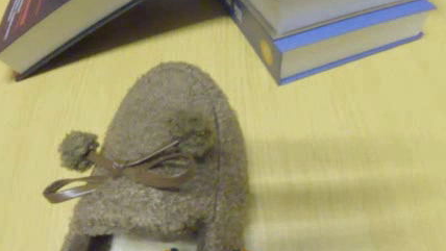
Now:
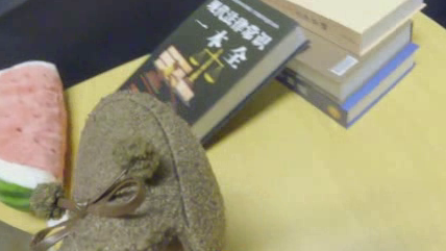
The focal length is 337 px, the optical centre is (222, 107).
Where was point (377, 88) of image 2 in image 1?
[348, 40]
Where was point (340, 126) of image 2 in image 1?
[269, 76]
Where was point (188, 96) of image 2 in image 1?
out of view
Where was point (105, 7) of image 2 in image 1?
out of view
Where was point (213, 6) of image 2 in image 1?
out of view
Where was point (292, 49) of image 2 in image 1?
out of view
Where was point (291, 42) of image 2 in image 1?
out of view
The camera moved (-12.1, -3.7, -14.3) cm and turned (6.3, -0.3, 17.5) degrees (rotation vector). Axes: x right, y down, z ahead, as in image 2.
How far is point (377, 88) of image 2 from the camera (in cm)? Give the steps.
Same point in image 1: (348, 40)
Lens distortion: too large to triangulate
Depth ≈ 39.5 cm
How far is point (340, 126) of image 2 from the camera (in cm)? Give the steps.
Same point in image 1: (269, 76)
Lens distortion: too large to triangulate
Depth ≈ 41.4 cm
